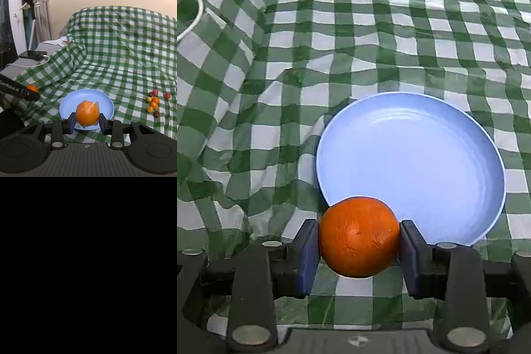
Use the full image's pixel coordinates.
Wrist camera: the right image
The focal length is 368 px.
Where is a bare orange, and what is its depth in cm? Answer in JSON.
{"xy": [358, 237], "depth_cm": 13.5}
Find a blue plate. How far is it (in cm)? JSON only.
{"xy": [412, 155], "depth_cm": 40.1}
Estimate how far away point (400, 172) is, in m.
0.386
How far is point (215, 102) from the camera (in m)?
0.332
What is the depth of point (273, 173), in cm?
35.8
